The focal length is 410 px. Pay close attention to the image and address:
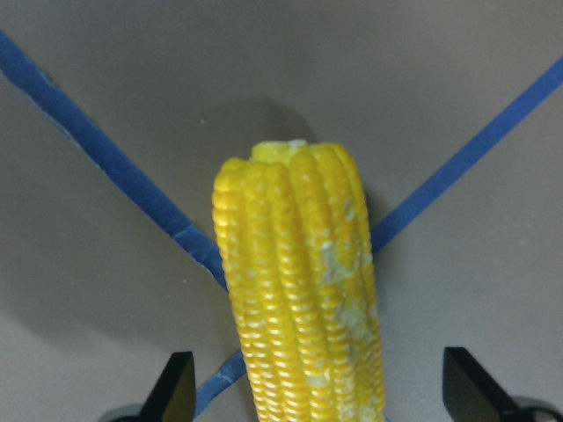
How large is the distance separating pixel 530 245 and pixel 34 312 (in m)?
0.218

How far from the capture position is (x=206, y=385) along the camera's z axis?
0.568ft

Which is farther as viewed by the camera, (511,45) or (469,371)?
(511,45)

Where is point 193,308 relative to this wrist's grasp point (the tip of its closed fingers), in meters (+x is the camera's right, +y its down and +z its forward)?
(-0.049, -0.019, 0.005)

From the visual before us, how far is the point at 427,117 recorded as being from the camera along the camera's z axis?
6.73 inches

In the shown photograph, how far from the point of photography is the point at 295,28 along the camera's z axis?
6.00 inches

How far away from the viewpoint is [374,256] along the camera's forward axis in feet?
0.588

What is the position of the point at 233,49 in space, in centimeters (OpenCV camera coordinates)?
(-1.8, -6.0, 14.9)

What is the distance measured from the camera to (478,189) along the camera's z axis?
0.184 metres

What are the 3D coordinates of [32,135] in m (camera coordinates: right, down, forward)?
(-0.087, -0.027, 0.141)

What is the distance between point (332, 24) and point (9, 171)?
0.128 metres

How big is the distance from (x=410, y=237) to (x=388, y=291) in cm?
2.6

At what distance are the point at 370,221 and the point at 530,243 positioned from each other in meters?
0.084

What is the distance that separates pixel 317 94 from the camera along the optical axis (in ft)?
0.522

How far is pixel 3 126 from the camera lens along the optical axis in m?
0.138

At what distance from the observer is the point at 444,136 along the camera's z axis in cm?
17.5

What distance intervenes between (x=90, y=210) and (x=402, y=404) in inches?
6.60

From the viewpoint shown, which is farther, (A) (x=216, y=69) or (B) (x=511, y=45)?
(B) (x=511, y=45)

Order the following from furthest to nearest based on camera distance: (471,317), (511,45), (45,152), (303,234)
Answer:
(471,317) > (511,45) > (45,152) > (303,234)

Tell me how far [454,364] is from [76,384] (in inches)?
5.60

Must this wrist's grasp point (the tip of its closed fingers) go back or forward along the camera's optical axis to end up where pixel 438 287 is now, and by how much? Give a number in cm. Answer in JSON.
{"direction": "forward", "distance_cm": 3.0}

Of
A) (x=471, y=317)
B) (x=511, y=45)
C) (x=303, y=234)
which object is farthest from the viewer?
(x=471, y=317)

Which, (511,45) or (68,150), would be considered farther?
(511,45)

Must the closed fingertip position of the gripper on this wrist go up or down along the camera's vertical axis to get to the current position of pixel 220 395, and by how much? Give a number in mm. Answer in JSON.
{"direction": "down", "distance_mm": 21}

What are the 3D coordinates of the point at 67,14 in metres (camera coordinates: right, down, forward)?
(-0.072, -0.066, 0.136)

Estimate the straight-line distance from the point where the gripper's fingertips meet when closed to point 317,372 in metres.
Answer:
0.033

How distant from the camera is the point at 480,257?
0.191m
